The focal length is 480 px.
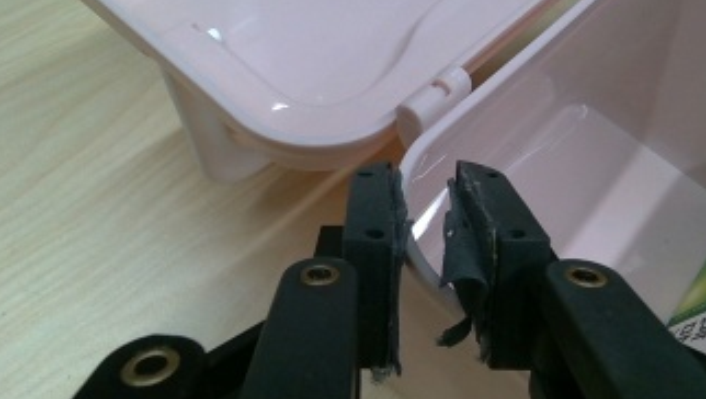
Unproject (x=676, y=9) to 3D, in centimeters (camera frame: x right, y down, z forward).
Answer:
(15.5, -9.1, 21.4)

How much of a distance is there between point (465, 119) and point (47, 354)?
19.3 centimetres

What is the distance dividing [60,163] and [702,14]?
316 mm

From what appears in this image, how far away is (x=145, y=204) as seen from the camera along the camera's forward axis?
233mm

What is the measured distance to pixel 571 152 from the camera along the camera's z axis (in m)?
0.266

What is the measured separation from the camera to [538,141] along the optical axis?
26.8 cm

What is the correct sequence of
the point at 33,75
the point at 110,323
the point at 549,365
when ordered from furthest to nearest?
1. the point at 33,75
2. the point at 110,323
3. the point at 549,365

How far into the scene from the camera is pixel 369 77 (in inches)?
6.00

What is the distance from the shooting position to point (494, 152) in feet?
0.843

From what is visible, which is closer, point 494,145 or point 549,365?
point 549,365

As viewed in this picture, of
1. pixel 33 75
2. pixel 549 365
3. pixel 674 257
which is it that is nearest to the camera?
pixel 549 365

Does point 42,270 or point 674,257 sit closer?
point 42,270

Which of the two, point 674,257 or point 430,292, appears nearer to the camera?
point 430,292

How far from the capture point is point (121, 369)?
0.200ft

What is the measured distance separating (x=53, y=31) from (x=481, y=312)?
29.7 centimetres

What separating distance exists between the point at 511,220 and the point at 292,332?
42 mm

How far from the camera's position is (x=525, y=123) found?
0.870 ft

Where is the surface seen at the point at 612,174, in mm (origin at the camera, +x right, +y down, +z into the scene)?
(149, -14, 262)

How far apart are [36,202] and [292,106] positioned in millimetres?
169

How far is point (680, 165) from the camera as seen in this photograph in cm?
26.3

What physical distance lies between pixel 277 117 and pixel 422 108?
0.132ft

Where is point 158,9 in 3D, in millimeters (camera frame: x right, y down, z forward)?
(-68, -67, 169)

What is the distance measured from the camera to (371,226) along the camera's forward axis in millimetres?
82
